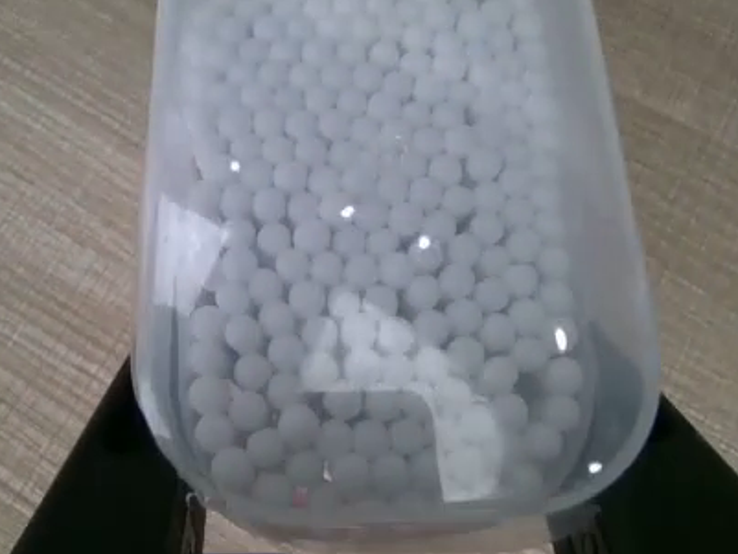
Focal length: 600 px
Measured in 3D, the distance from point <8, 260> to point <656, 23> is 0.22 m.
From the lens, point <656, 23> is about 0.21 m away.
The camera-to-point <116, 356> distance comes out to 0.17 m.
